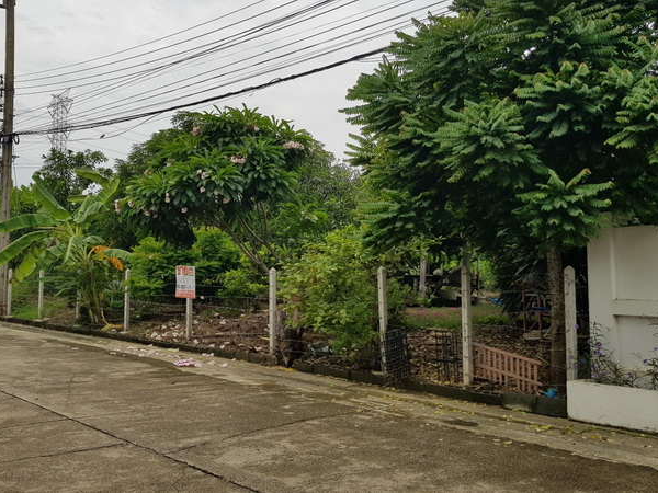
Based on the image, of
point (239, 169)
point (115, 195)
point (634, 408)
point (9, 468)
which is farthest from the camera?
point (115, 195)

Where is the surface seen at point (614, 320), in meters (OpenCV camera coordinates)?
(3.09, 0.80, 6.69)

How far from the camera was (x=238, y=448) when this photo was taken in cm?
549

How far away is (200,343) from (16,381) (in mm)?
4432

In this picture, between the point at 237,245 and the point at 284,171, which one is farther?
the point at 237,245

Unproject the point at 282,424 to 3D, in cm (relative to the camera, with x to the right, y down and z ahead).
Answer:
(-48, 185, 646)

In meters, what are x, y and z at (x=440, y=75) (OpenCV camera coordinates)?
(1.29, -1.99, 7.19)

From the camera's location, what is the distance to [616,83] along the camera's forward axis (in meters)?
5.94

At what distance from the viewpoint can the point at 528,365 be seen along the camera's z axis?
7.46 meters

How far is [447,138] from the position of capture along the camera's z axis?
655 cm

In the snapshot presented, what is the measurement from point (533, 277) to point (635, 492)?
5797 mm

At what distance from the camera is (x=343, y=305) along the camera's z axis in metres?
9.22

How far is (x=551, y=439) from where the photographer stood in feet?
19.7

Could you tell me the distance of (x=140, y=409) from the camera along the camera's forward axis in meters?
7.16

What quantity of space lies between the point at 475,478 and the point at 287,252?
1044cm

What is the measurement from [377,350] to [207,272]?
24.8ft

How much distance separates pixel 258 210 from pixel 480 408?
882cm

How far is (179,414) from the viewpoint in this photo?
687cm

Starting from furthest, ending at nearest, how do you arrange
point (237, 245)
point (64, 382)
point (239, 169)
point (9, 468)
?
point (237, 245) > point (239, 169) > point (64, 382) > point (9, 468)

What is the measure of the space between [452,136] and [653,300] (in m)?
2.68

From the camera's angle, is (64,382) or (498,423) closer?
(498,423)

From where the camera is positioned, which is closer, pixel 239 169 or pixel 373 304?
pixel 373 304

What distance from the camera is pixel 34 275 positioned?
71.4ft
